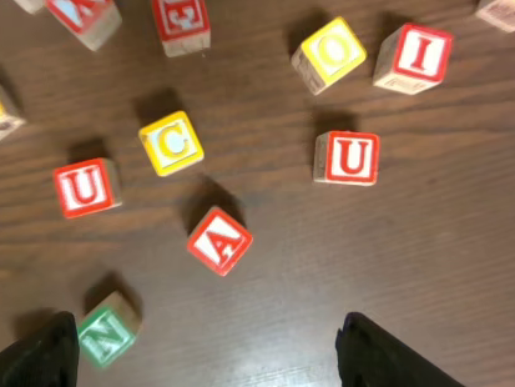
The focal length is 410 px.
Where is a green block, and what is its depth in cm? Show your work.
Pixel: (106, 336)
Opposite edges: (86, 354), (122, 318)
Apparent span = sqrt((122 - 86)^2 + (354 - 318)^2) = 51 px
Physical span: about 3.1 cm
Depth = focal length * physical span / apparent span = 410 * 3.1 / 51 = 24.9 cm
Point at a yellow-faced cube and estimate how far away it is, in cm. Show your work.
Pixel: (170, 140)
Opposite edges: (161, 120), (182, 168)
Apparent span = sqrt((182 - 161)^2 + (168 - 120)^2) = 52 px
Physical span: about 3.1 cm
Depth = focal length * physical span / apparent span = 410 * 3.1 / 52 = 24.4 cm
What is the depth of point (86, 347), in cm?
24.1
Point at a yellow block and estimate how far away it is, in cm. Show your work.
Pixel: (333, 49)
Opposite edges: (313, 64), (356, 36)
Apparent span = sqrt((356 - 313)^2 + (64 - 36)^2) = 51 px
Physical span: about 3.0 cm
Depth = focal length * physical span / apparent span = 410 * 3.0 / 51 = 24.1 cm
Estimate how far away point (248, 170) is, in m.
0.270
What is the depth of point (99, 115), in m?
0.269
